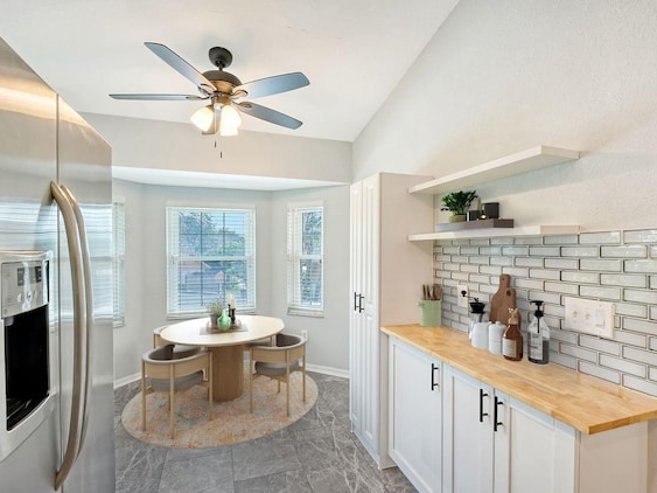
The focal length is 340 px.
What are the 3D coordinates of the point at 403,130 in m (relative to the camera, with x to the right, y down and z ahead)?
(0.66, -1.03, 2.99)

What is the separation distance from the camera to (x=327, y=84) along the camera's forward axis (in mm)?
2940

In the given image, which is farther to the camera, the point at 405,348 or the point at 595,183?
the point at 405,348

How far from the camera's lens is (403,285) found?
246 cm

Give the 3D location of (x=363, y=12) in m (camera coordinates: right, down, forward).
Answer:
(0.23, -1.54, 2.22)

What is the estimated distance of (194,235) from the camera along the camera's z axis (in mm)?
4293

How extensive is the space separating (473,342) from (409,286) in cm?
64

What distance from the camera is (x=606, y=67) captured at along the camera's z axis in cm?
146

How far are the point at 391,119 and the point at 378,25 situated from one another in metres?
0.91

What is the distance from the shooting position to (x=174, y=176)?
11.7 feet

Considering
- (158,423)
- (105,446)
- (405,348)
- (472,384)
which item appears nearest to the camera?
(105,446)

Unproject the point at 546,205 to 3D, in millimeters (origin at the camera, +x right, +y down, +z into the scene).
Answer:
(1121, -213, 1727)

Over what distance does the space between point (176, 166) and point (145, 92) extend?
69 centimetres

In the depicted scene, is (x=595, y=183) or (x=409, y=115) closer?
(x=595, y=183)

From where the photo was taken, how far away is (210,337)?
120 inches

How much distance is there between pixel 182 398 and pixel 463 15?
4024 millimetres

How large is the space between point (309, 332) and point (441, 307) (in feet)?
7.07

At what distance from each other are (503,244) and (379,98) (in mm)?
1945

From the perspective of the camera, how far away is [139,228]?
3.96 metres

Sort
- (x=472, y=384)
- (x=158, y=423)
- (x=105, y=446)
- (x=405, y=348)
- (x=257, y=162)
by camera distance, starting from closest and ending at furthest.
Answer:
(x=105, y=446) → (x=472, y=384) → (x=405, y=348) → (x=158, y=423) → (x=257, y=162)

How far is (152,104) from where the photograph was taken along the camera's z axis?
3068mm

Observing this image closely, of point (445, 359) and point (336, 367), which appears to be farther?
point (336, 367)

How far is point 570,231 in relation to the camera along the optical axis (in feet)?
4.99
